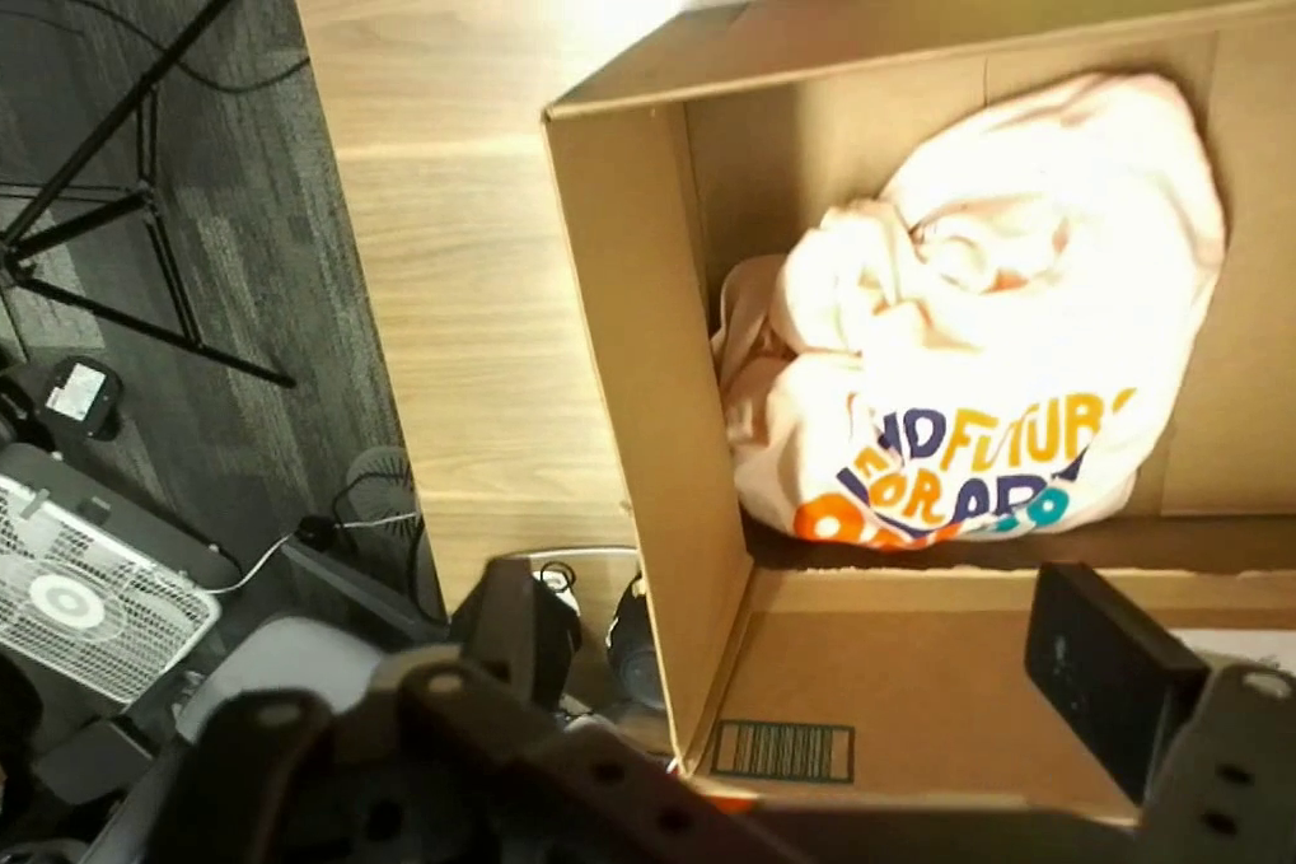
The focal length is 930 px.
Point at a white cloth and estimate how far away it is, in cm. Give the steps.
Location: (1011, 318)
Endpoints: (914, 547), (1058, 83)
Apparent size = sqrt((1058 - 914)**2 + (547 - 83)**2) = 486 px
Physical size ~ 28.4 cm
Distance from the camera = focal length * physical size / apparent size = 930 * 28.4 / 486 = 54.3 cm
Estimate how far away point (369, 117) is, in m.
0.637
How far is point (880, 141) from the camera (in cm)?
56.4
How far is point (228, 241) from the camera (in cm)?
161.3
